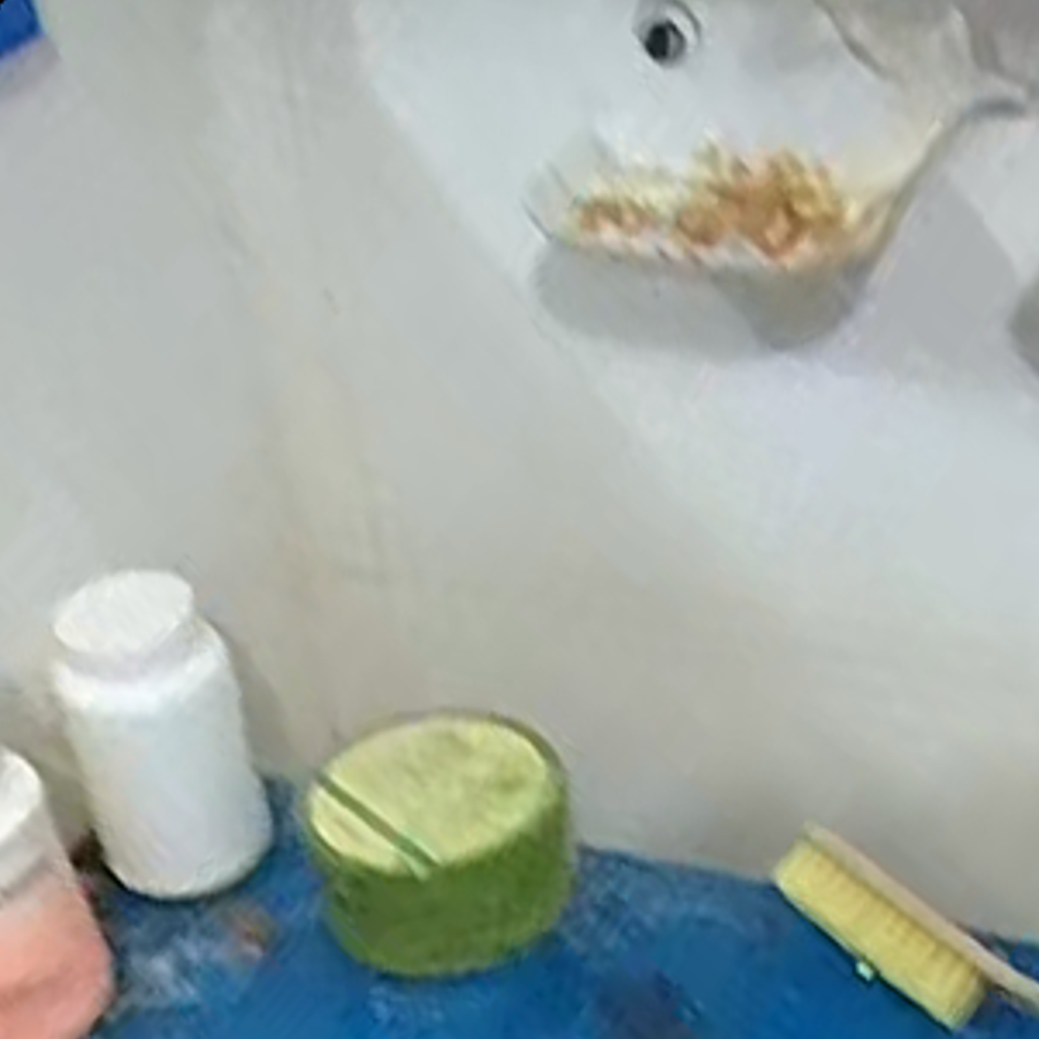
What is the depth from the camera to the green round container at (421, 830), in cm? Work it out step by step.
Edges: (305, 842), (576, 842)
Real size across the line of sight ≈ 10.5 cm
Apparent size = 576 − 305 = 271 px
Focal length ≈ 2000 px
Depth = focal length × real size / apparent size = 2000 × 10.5 / 271 = 77.5 cm
